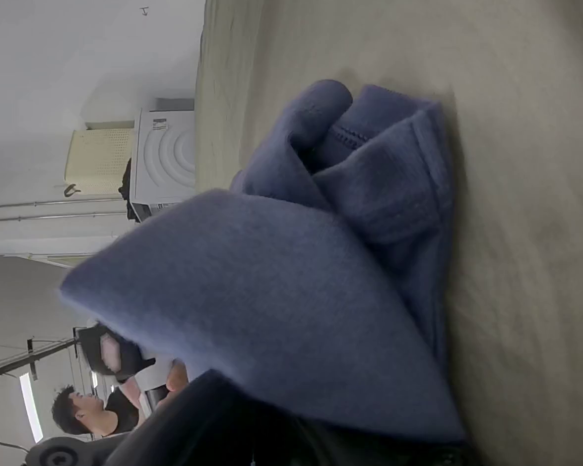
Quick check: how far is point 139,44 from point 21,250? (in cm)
239.7 cm.
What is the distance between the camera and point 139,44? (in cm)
99.8 cm.
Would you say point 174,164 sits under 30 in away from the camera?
No.
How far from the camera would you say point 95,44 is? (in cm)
90.3 cm.
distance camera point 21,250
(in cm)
189.0 cm.
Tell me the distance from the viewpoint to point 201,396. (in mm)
65 mm.
